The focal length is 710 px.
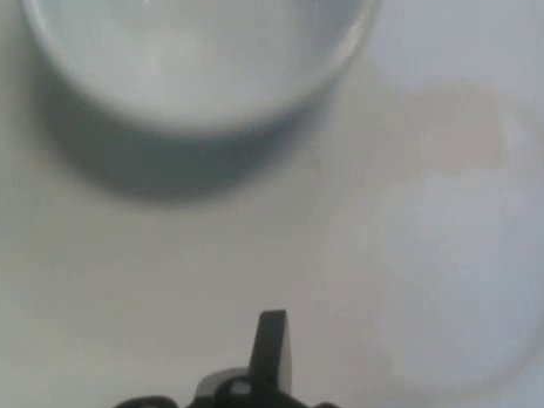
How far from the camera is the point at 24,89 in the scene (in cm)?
34.5

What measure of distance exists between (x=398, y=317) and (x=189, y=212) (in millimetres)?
107

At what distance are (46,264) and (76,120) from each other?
6.9cm

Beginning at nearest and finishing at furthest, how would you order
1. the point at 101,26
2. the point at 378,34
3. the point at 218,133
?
the point at 218,133
the point at 101,26
the point at 378,34

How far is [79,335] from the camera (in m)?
0.322

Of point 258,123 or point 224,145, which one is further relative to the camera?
point 224,145

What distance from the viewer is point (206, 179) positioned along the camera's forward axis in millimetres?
334

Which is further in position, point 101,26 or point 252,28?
point 252,28

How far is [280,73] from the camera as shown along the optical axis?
13.53 inches

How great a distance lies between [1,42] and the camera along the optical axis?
0.349 metres

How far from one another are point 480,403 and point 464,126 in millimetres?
128

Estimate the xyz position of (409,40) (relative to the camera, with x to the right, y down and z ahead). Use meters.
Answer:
(0.067, -0.080, 0.342)

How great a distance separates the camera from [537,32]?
1.115 feet

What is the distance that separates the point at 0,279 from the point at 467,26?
24.8 cm

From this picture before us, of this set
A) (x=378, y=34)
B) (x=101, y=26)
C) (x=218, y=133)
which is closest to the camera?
(x=218, y=133)

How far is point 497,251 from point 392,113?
8.2cm

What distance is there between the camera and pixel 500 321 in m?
0.317

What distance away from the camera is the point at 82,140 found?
0.340 m

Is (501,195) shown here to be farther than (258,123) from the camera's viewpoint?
Yes

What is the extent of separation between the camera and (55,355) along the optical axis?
1.052 feet

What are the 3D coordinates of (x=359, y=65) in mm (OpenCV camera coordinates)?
(42, -68, 343)

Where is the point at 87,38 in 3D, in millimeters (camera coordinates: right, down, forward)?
(-76, -69, 301)

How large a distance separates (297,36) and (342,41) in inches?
3.17
